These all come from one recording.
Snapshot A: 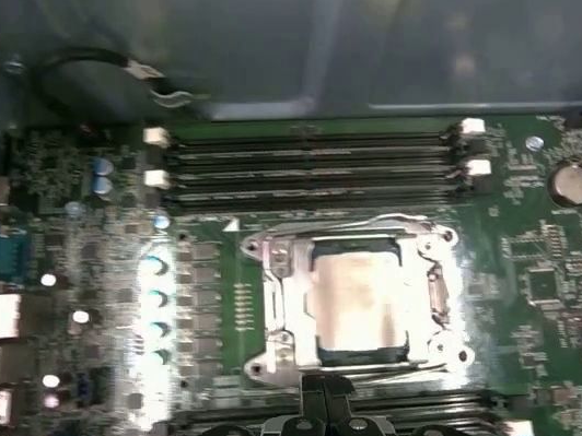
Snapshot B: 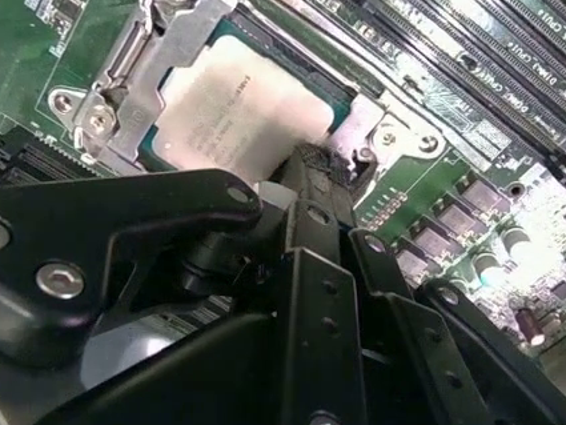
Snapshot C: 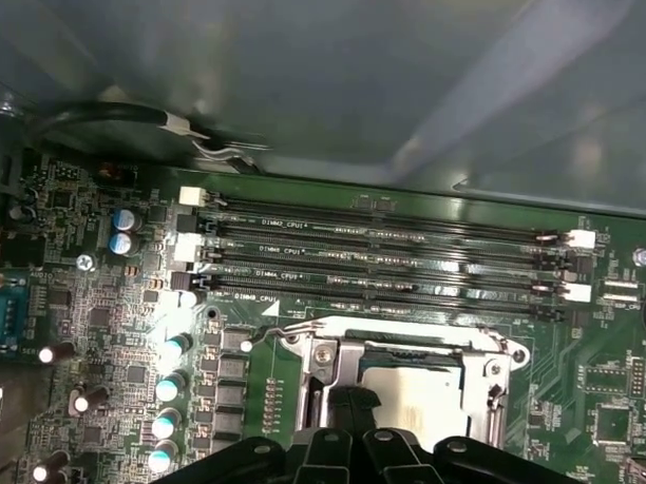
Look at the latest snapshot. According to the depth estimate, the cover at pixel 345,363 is 6.3 inches from the camera.
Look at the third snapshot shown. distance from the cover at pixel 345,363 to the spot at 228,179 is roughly 3.3 inches
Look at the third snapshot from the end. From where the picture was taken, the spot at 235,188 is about 8.2 inches away.
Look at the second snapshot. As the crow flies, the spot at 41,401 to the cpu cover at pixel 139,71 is 4.0 inches.
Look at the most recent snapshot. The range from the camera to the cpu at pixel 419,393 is 6.3 inches.
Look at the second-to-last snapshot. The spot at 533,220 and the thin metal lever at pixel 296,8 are 3.9 inches apart.
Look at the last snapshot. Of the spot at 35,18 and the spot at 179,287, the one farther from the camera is the spot at 179,287.
